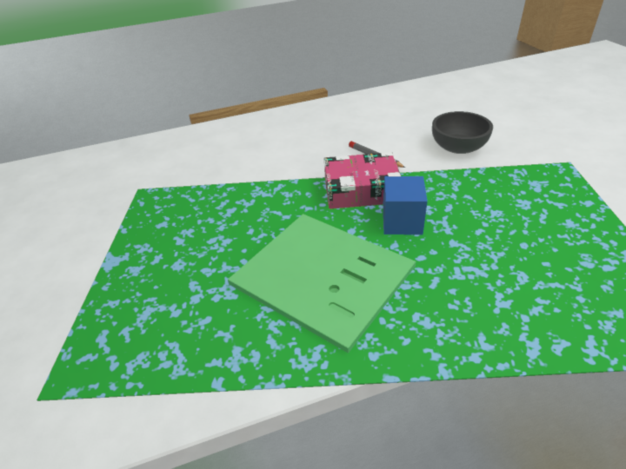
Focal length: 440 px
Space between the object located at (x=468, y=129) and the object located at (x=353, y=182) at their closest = 8.2 cm
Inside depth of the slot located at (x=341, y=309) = 0.3 cm
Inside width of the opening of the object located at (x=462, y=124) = 7.5 cm
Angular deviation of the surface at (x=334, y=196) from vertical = 0 deg
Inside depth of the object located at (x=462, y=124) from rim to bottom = 3.0 cm
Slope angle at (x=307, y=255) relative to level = 0 deg
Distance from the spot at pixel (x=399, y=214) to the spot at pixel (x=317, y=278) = 12.1 cm
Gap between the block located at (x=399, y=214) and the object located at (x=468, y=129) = 12.7 cm
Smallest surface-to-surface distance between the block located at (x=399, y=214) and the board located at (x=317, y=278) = 2.7 cm
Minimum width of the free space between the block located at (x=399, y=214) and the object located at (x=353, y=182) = 0.8 cm
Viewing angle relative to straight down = 49 deg
